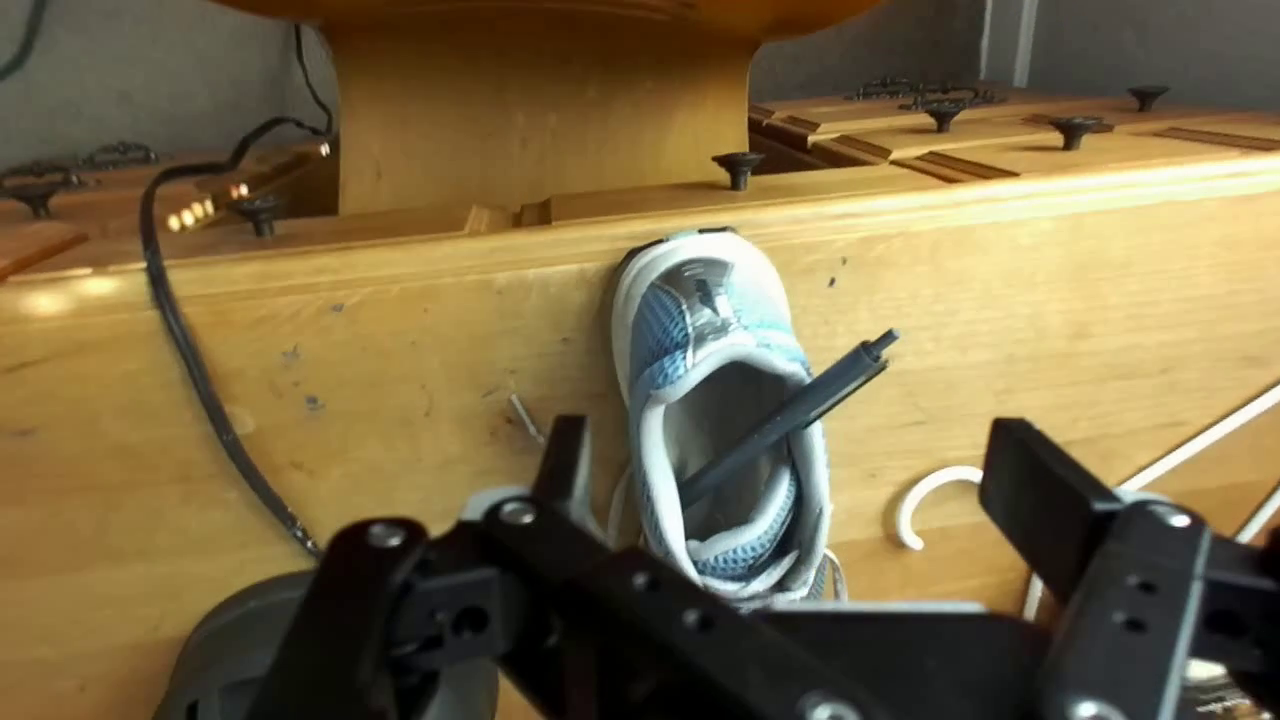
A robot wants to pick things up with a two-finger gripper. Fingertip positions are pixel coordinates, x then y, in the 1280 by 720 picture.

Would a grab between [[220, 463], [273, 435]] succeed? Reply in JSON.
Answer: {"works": true}

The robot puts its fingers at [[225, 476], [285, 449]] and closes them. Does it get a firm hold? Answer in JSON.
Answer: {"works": true}

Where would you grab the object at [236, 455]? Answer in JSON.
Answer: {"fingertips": [[211, 447], [267, 429]]}

